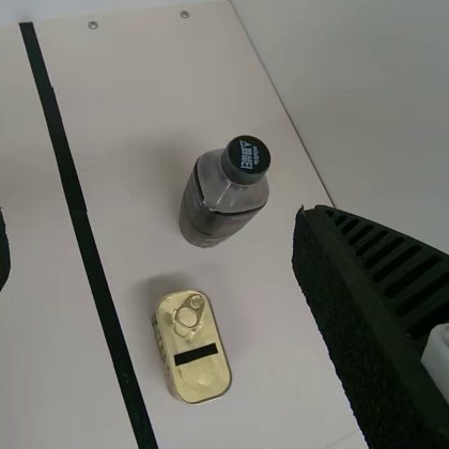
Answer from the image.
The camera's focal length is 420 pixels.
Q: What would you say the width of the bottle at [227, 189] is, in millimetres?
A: Maybe 72 millimetres.
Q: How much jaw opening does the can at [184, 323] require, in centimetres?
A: Just about 5.8 centimetres.
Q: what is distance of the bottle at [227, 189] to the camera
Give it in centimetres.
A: It's 37.0 centimetres away.
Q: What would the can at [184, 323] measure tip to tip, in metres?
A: 0.101 metres, roughly.
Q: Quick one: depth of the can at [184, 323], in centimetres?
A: Roughly 40.3 centimetres.
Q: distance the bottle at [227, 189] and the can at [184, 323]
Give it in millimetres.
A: About 138 millimetres, straight-line.
